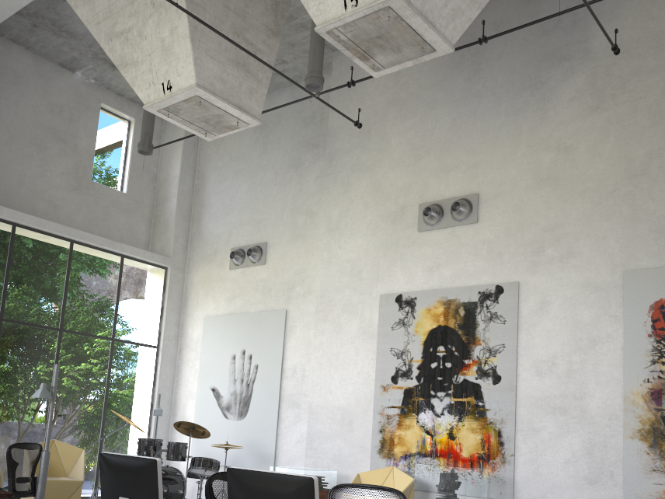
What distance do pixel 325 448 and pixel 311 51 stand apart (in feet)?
20.2

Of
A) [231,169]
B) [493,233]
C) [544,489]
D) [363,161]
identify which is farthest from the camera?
[231,169]

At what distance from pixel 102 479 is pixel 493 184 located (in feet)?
24.2

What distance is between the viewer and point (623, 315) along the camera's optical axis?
341 inches

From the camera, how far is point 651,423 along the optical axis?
8.08m

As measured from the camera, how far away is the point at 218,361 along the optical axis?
13707mm

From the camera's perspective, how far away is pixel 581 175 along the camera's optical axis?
9.53 meters

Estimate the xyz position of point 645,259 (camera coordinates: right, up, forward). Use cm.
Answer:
(394, -14, 869)

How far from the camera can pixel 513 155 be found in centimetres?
1027

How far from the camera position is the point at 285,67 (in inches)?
544

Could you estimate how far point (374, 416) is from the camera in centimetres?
1052

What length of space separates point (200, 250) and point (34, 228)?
356cm

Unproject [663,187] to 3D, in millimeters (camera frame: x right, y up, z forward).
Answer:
(4156, 759, 8813)

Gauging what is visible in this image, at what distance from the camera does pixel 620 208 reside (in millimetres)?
9073

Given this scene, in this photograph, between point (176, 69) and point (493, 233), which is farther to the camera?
point (493, 233)

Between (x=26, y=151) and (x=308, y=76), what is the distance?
298 inches

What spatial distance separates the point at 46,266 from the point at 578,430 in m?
29.2

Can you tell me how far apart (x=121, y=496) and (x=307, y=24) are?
31.8ft

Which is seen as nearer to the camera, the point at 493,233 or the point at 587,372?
the point at 587,372

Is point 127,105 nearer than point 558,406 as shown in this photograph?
No

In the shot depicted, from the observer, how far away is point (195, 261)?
590 inches

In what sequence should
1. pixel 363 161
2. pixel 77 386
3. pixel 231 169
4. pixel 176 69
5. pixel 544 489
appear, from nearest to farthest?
pixel 544 489
pixel 176 69
pixel 363 161
pixel 231 169
pixel 77 386

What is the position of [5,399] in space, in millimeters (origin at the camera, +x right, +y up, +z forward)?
(-12925, -5917, 26276)
